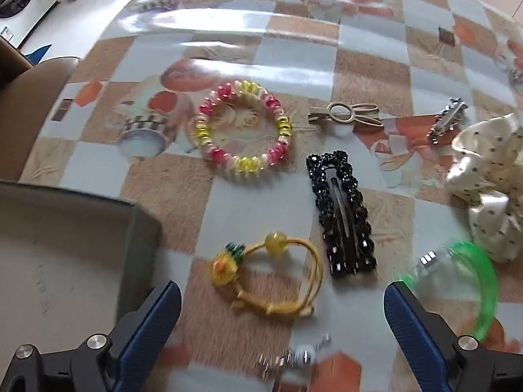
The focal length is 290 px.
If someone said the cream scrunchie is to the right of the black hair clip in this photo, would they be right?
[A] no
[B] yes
[B] yes
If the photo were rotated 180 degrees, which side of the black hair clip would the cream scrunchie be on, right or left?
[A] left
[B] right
[A] left
